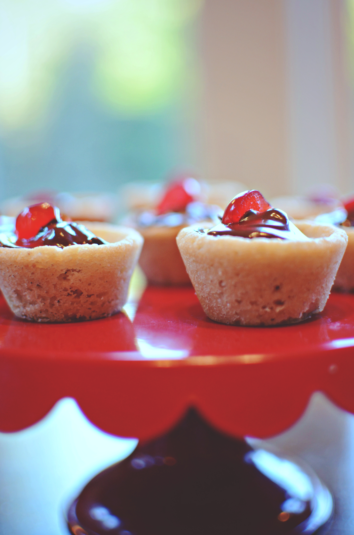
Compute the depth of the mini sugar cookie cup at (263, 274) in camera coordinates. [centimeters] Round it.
About 20 cm from the camera.

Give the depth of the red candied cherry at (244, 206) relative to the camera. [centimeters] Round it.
Roughly 22 cm.

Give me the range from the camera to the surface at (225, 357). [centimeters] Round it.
Approximately 18 cm.

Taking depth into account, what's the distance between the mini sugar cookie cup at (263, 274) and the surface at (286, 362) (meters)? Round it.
Around 0.03 m.

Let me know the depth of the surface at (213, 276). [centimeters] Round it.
21 cm from the camera.

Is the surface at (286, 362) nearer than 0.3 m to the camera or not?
Yep.

